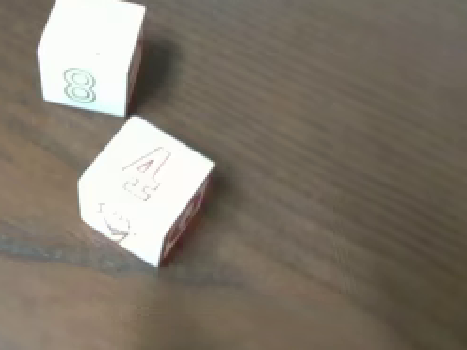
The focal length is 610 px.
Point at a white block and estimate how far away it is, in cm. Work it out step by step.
Pixel: (89, 49)
Edge pixels: (41, 41), (137, 62)
Apparent size = √((137 − 41)² + (62 − 41)²) = 98 px
Physical size ≈ 3.1 cm
Depth = focal length × physical size / apparent size = 610 × 3.1 / 98 = 19.3 cm
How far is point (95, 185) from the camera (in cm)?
17.3
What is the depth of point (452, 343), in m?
0.197
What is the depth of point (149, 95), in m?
0.229
